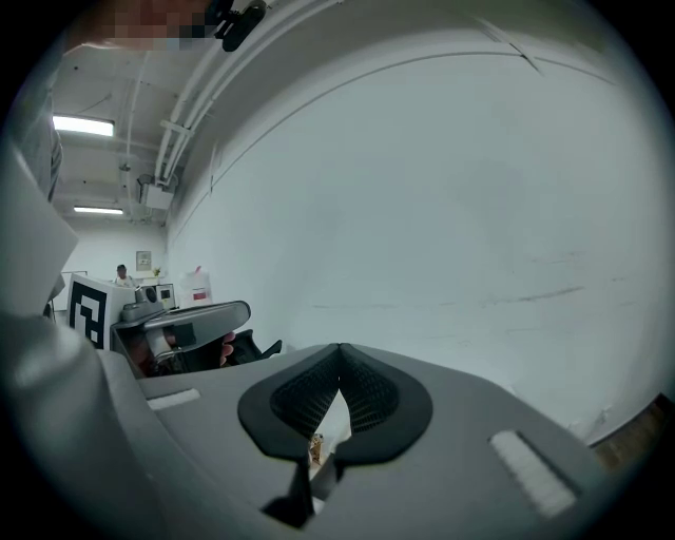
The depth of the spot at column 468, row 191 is 38.0 cm.
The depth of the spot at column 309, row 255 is 66.7 cm.
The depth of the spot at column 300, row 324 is 70.2 cm.
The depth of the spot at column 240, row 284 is 95.5 cm.
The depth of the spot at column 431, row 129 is 41.2 cm.
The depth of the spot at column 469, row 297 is 38.9 cm.
